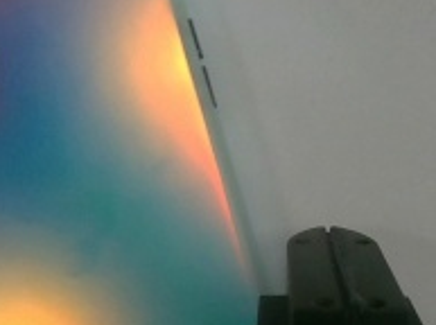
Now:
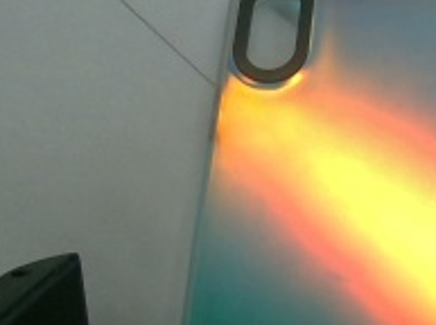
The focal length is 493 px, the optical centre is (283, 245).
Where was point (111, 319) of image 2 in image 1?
out of view
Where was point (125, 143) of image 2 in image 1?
out of view
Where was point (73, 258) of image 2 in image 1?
on the gripper
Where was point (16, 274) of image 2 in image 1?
on the gripper
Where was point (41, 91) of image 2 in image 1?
out of view
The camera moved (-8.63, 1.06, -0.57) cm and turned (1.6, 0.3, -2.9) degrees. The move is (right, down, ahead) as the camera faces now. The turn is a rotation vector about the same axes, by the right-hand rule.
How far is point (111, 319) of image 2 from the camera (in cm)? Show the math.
Match in image 1: out of view, so can't triangulate
Depth by eye ≈ 12.7 cm
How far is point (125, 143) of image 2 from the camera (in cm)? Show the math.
Match in image 1: out of view, so can't triangulate
Depth by eye ≈ 13.5 cm
